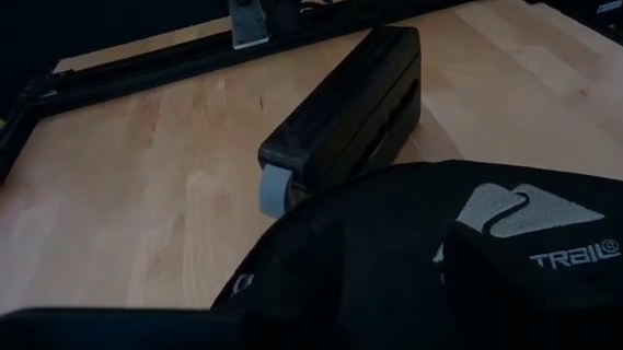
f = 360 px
Prompt: How far do I need to slide sideways to line up with the logo located at [604, 251]? Answer in cm.
Response: 6.6 centimeters right

